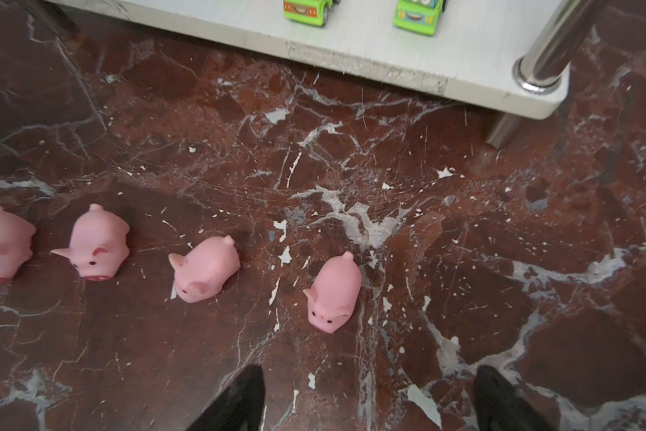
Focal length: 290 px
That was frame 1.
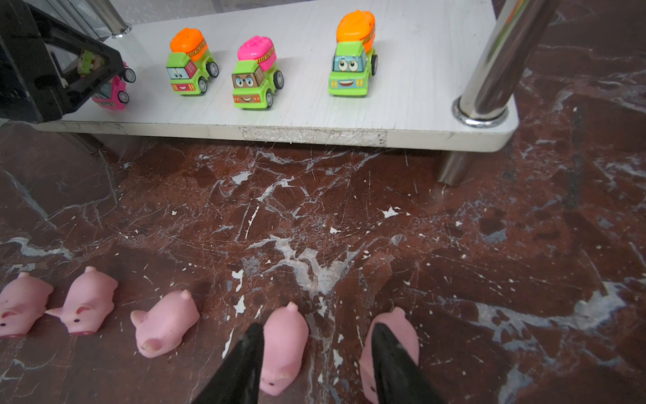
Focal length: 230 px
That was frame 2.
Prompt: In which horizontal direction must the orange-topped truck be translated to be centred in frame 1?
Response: left

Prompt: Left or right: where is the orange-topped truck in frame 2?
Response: left

